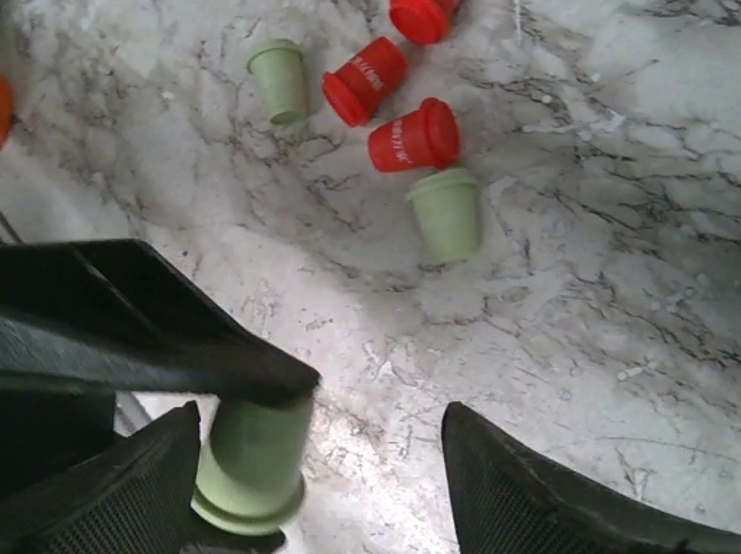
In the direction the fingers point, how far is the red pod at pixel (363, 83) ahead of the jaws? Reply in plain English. Roughly 9.1 inches ahead of the tips.
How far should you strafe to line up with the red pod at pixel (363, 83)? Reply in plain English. 0.9 inches to the right, roughly.
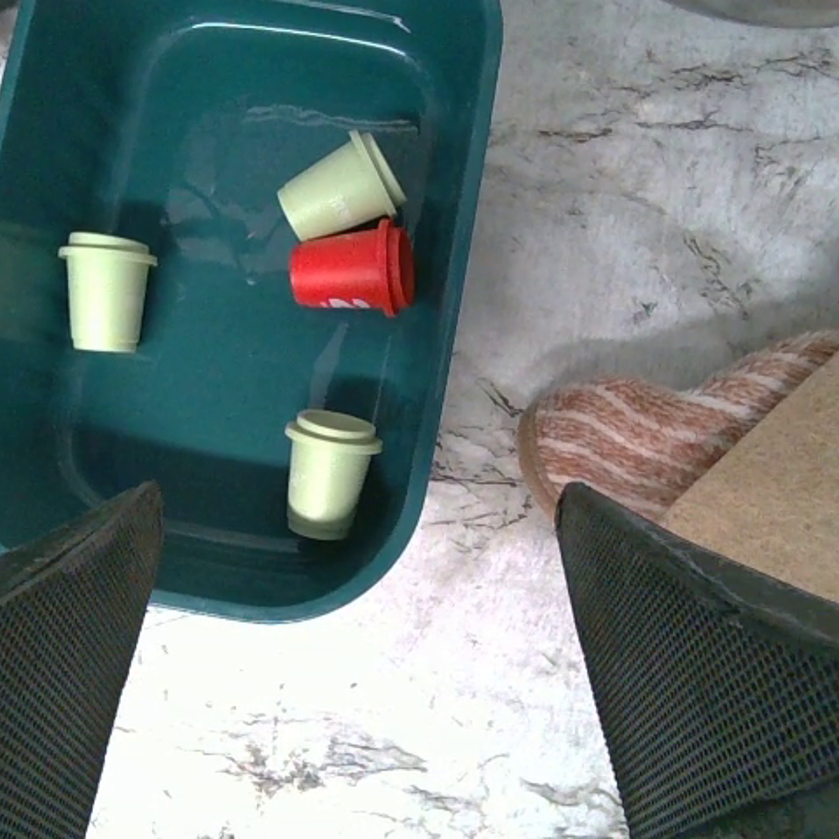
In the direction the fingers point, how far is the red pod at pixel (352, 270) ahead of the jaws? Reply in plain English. Roughly 4.9 inches ahead of the tips.
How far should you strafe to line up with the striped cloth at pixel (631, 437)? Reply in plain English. 4.0 inches to the right, roughly.
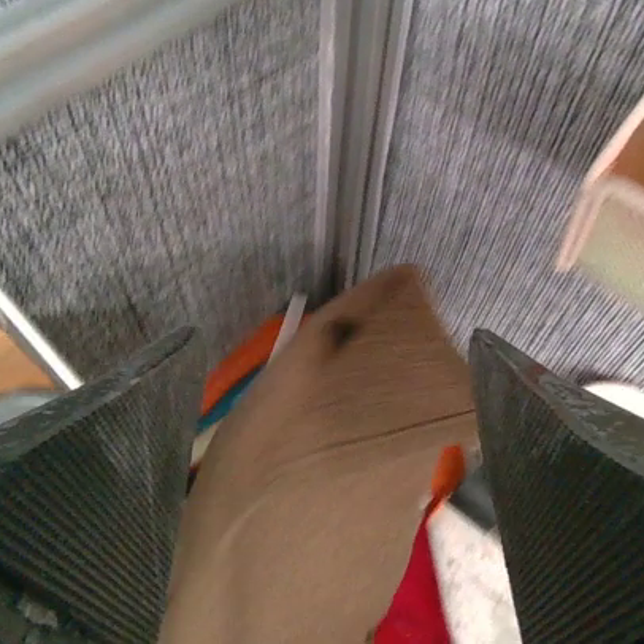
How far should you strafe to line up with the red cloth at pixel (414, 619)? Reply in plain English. 2.2 inches to the right, roughly.
